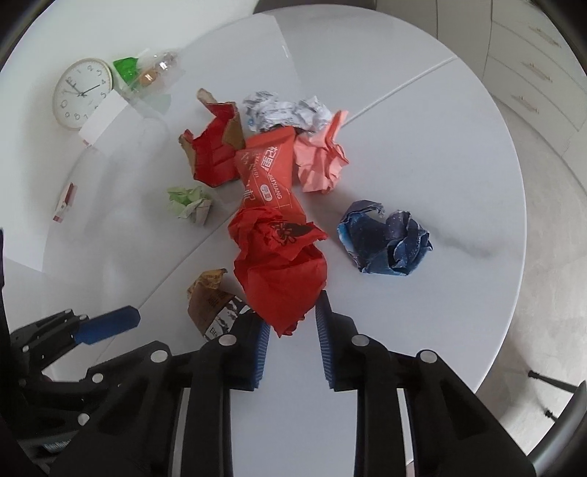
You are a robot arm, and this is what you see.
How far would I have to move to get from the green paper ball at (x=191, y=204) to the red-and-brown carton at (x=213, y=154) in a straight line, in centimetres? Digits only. 4.7
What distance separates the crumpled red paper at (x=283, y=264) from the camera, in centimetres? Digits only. 10.4
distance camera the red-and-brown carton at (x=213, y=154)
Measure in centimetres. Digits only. 17.8
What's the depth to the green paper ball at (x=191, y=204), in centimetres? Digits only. 17.9
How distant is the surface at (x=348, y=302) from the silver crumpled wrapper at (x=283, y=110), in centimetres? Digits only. 14.3
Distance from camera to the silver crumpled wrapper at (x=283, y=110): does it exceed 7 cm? Yes.
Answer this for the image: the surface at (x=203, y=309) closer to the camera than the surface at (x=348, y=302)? No.
